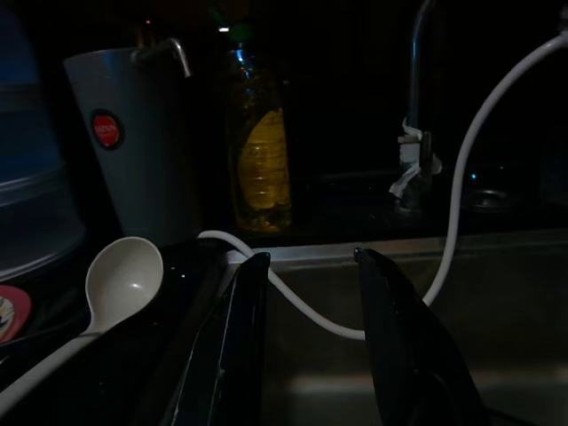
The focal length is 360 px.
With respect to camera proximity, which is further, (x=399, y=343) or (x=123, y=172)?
(x=123, y=172)

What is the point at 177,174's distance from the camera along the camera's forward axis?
43.7 centimetres

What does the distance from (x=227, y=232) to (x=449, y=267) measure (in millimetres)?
274

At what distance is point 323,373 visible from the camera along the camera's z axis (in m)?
0.46

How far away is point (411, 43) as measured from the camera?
0.41m

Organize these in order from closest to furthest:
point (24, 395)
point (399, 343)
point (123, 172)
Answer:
point (399, 343), point (24, 395), point (123, 172)

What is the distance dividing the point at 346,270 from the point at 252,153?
0.628ft

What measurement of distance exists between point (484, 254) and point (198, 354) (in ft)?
1.43

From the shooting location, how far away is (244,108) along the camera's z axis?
44.3 cm

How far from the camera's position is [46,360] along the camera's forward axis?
0.831 feet

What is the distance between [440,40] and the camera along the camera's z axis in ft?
1.38

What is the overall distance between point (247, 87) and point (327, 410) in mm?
409

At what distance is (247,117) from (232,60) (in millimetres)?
68

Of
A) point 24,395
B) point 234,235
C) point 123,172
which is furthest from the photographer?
point 234,235

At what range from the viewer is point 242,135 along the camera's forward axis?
0.46 metres

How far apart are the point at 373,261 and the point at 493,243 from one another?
1.315 feet

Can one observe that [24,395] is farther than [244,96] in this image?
No

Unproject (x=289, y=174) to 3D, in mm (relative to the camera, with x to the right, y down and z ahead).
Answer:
(5, -44, 520)

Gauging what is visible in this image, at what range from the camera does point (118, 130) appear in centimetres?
39.9

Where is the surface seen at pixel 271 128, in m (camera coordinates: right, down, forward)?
(-0.020, -0.096, 0.452)

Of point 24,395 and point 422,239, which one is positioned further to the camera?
point 422,239

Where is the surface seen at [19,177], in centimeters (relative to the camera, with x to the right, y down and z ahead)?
(-30.0, -3.0, 39.8)

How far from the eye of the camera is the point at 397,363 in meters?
0.07
